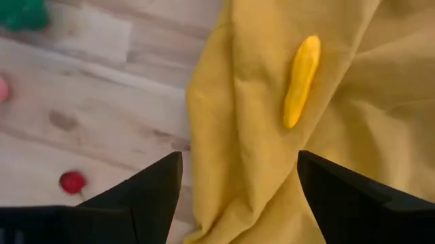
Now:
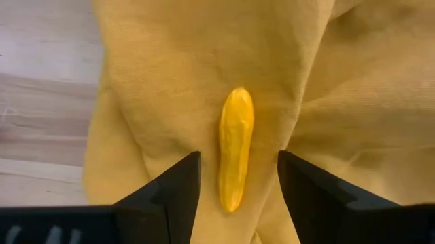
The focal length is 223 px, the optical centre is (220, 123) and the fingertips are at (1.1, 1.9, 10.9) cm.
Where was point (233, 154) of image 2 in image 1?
[301, 79]
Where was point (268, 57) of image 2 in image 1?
[338, 12]
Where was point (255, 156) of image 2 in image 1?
[314, 88]
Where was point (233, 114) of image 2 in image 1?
[307, 51]
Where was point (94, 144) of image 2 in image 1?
[202, 65]
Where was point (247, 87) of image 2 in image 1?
[319, 34]
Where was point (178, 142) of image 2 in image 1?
[264, 68]
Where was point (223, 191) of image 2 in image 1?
[287, 109]
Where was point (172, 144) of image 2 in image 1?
[260, 69]
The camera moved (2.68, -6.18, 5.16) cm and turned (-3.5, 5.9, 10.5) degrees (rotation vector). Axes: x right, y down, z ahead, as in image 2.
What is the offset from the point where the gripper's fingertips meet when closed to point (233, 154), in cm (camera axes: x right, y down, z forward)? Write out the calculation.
In image 1: (301, 79)
Lens distortion: small
With the camera's turn undone = (301, 79) rotated by (3.5, -5.9, -10.5) degrees = (267, 54)
Parallax in y = 54 - 154 = -100 px
Pixels from centre = 54 - 123 = -69 px
Depth = (focal length * move down - pixels from centre * move ahead) / parallax = (223 * (-6.18) - (-69) * 5.16) / (-100) = (-1378.14 - (-356.04)) / (-100) = -1022.1 / (-100) = 10.2 cm
Right of the camera = (x - centre x) * depth / focal length = (233 - 220) * 10.2 / 223 = 0.6 cm
Down from the camera = (y - centre y) * depth / focal length = (154 - 123) * 10.2 / 223 = 1.4 cm
Offset = (right, down, depth) - fingertips = (0.6, 1.4, 10.2) - (1.1, 1.9, 10.9) = (-0.5, -0.5, -0.7) cm
Between the fingers? yes
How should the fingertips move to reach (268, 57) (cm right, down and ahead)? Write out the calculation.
In image 1: (338, 12)
Lens distortion: small
With the camera's turn undone = (338, 12) rotated by (3.5, -5.9, -10.5) degrees = (291, -18)
Parallax in y = -18 - 57 = -75 px
Pixels from centre = -18 - 123 = -141 px
Depth = (focal length * move down - pixels from centre * move ahead) / parallax = (223 * (-6.18) - (-141) * 5.16) / (-75) = (-1378.14 - (-727.56)) / (-75) = -650.58 / (-75) = 8.7 cm
Right of the camera = (x - centre x) * depth / focal length = (268 - 220) * 8.7 / 223 = 1.9 cm
Down from the camera = (y - centre y) * depth / focal length = (57 - 123) * 8.7 / 223 = -2.6 cm
Offset = (right, down, depth) - fingertips = (1.9, -2.6, 8.7) - (1.1, 1.9, 10.9) = (0.8, -4.5, -2.2) cm
Between the fingers? no
